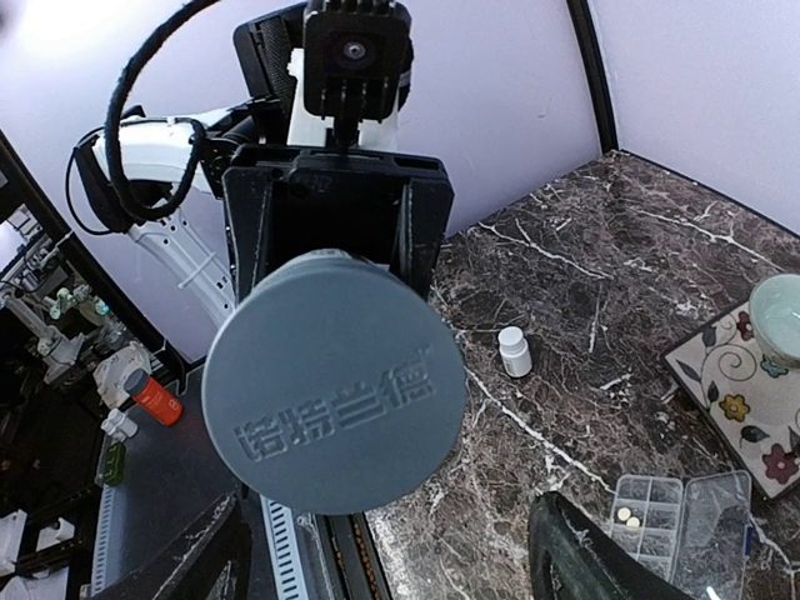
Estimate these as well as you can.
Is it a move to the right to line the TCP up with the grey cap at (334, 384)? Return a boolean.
false
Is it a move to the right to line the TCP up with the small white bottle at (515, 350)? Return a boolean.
true
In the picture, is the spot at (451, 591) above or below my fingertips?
In the picture, the spot at (451, 591) is below the fingertips.
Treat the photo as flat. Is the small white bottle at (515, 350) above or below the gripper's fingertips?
The small white bottle at (515, 350) appears above the gripper's fingertips in the photo.
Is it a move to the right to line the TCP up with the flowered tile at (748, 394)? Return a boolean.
true
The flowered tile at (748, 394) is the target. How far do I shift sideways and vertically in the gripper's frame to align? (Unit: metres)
You'd move 0.372 metres right and 0.142 metres down.
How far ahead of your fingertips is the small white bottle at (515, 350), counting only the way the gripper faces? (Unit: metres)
0.334 metres ahead.
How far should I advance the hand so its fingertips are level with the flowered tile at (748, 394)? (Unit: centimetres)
About 19.4 centimetres, forward only.
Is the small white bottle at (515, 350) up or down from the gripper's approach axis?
Go down.
